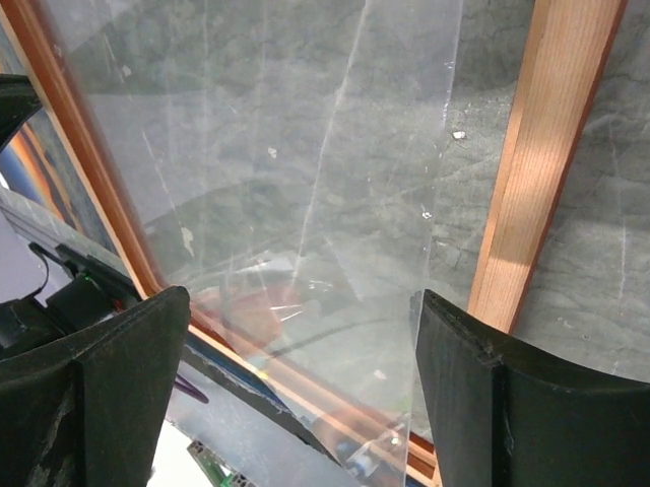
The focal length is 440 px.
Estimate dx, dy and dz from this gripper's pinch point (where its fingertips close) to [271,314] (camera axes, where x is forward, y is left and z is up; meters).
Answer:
(0.182, 0.032, -0.035)

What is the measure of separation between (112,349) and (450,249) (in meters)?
0.141

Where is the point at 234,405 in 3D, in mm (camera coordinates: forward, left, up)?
(537, 112, -198)

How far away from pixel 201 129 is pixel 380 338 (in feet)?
0.522

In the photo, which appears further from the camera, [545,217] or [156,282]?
[156,282]

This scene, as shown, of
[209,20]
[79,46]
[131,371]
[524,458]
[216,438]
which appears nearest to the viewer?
[524,458]

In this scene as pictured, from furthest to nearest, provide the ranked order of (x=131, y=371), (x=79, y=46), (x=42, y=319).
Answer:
(x=42, y=319)
(x=79, y=46)
(x=131, y=371)

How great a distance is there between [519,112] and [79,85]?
0.973ft

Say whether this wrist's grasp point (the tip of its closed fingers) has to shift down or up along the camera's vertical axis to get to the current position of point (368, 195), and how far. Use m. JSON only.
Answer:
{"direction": "up", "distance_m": 0.040}

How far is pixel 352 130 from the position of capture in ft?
0.603

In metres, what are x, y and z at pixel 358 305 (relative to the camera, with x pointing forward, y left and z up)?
(0.257, -0.019, -0.036)

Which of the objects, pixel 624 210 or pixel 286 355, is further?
pixel 286 355

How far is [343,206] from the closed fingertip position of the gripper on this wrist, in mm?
76

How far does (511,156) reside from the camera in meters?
0.132

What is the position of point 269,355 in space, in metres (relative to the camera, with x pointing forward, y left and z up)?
(0.373, 0.047, -0.095)

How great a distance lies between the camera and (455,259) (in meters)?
0.193

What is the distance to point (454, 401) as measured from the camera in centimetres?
10.3

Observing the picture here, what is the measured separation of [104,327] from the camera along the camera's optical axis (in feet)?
0.337

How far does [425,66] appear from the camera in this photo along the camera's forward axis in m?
0.149

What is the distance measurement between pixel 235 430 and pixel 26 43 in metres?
0.523

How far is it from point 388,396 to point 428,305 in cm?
19.4

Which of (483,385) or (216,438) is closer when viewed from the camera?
(483,385)

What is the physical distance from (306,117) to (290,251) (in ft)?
0.310

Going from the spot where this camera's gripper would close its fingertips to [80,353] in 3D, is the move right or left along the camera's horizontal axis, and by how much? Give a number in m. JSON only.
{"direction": "left", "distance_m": 0.040}

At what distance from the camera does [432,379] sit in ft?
0.399

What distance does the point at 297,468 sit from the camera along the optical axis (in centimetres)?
54.0

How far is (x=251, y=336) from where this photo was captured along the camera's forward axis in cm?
37.6
